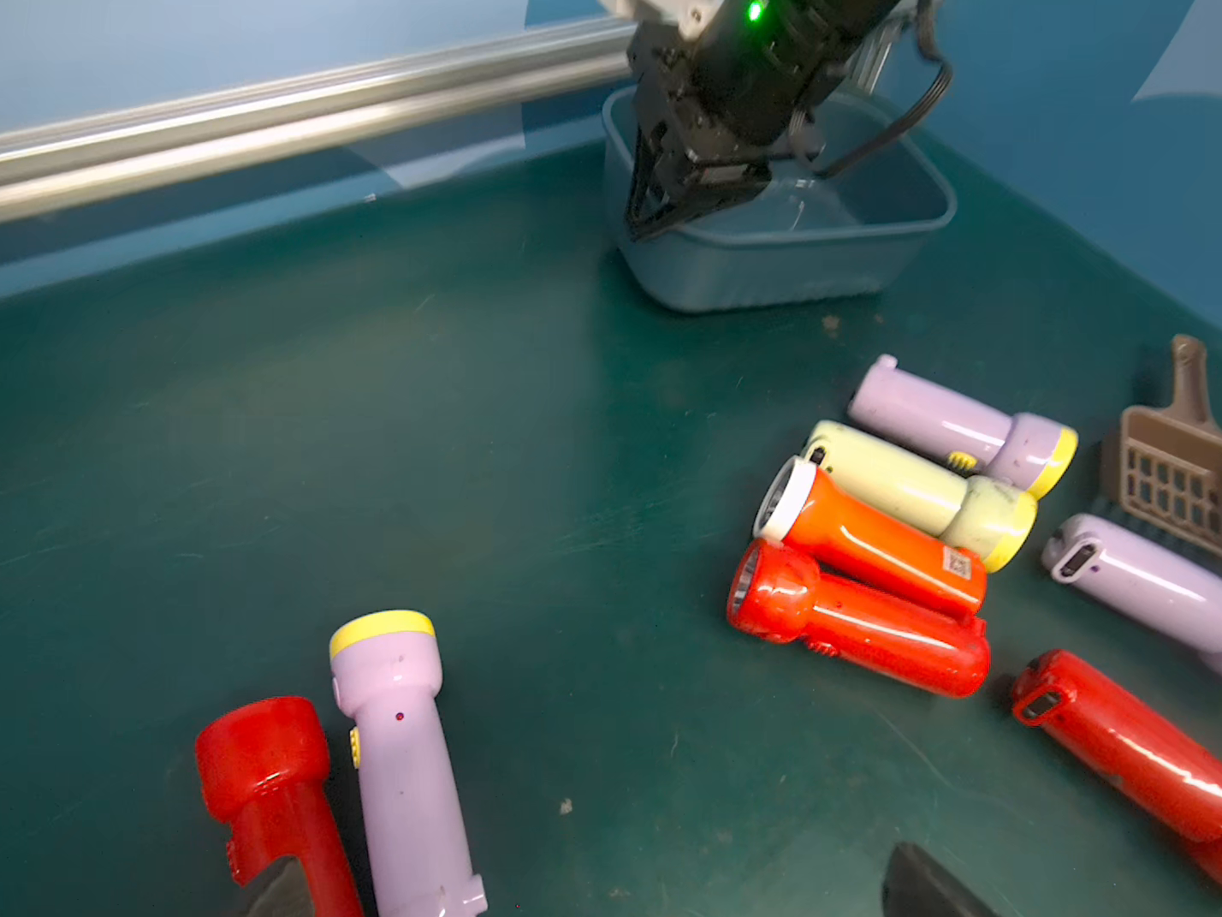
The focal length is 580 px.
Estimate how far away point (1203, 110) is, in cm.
43.2
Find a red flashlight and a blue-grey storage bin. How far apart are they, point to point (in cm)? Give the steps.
Red flashlight: at (787, 604), depth ≈ 26.8 cm
Blue-grey storage bin: at (731, 261), depth ≈ 35.9 cm
Gap in the image plane ≈ 18.7 cm
Depth gap = 35.9 − 26.8 = 9.1 cm
Total distance = √(gap in the image plane² + depth gap²) = √(18.7² + 9.1²) = 20.8 cm
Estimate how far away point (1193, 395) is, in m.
0.380
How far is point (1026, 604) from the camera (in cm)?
31.6
